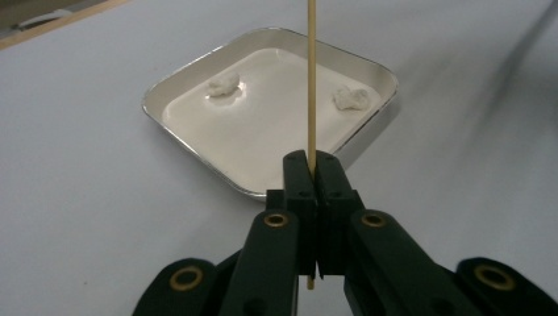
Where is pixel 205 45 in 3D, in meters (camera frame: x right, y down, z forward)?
(-0.076, -0.117, 0.294)

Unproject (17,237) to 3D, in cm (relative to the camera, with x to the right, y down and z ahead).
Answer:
(-15.2, 4.6, 16.5)

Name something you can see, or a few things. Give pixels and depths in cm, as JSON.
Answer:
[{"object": "metal tray", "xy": [198, 62], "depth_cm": 24.0}]

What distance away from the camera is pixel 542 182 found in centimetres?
16.7

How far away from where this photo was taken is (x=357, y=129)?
6.91 inches

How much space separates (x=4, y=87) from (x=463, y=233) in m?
0.39

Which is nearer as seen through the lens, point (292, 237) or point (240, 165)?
point (292, 237)

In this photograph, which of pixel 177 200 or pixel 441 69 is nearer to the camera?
pixel 177 200

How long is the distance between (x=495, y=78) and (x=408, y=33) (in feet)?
0.31

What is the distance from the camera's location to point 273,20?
32.4cm

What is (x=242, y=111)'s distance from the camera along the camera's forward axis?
221 mm

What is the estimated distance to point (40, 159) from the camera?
204mm

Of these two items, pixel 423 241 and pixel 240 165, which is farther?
pixel 240 165

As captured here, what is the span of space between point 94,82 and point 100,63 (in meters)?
0.03

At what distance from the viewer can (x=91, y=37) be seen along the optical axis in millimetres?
320

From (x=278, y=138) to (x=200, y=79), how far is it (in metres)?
0.10

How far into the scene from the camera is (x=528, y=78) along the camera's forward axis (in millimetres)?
229

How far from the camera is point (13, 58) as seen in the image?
0.30 meters
